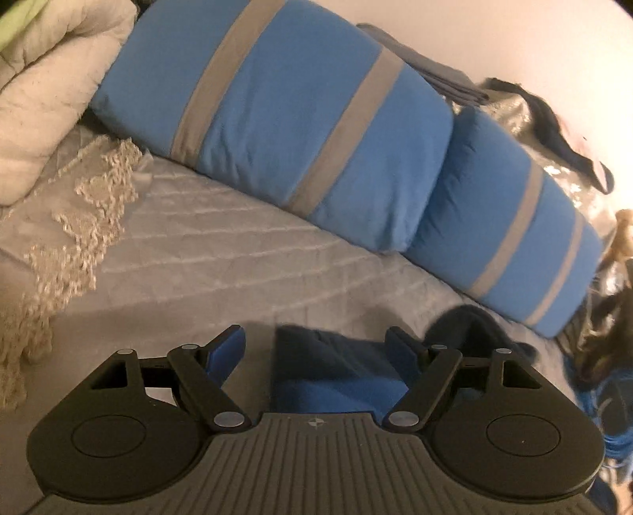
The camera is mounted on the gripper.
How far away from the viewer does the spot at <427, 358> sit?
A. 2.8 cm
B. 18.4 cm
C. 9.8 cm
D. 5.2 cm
C.
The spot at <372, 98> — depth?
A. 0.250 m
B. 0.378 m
B.
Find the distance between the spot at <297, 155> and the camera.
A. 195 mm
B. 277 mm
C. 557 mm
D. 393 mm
D.
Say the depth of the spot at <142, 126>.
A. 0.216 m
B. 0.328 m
B.
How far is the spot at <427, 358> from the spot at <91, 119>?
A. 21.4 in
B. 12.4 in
A.
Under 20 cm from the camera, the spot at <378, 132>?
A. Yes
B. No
B.
